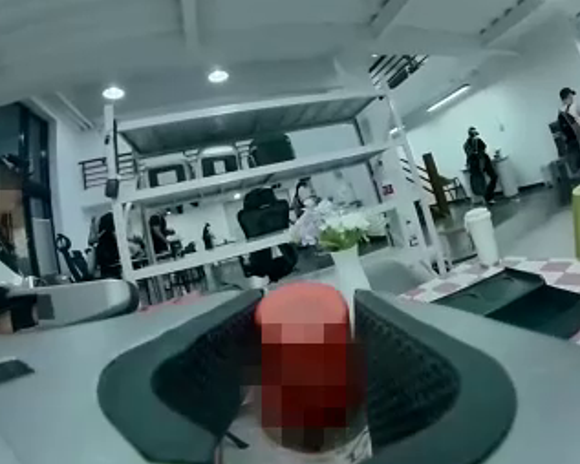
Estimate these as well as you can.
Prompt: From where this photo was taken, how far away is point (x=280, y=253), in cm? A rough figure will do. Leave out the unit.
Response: 272

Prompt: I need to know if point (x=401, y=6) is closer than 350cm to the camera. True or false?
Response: true

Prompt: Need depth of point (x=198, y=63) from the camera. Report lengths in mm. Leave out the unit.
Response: 2161

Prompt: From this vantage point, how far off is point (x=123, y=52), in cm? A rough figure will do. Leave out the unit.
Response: 194

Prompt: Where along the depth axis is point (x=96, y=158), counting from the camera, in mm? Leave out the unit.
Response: 6513

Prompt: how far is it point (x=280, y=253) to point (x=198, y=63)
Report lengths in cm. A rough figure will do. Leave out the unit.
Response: 198

